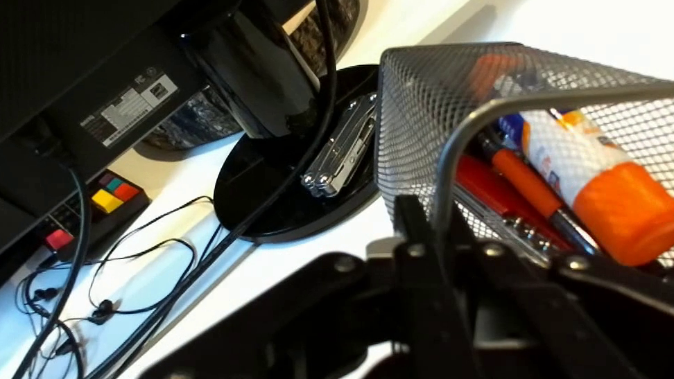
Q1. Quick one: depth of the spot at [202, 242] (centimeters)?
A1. 44.2cm.

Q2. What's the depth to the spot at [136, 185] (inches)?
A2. Somewhere near 20.8in.

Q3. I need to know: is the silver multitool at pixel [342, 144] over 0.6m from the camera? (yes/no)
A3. No

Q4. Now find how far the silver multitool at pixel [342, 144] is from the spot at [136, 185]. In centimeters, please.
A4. approx 26.1cm

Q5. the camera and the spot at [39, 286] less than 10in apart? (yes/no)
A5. No

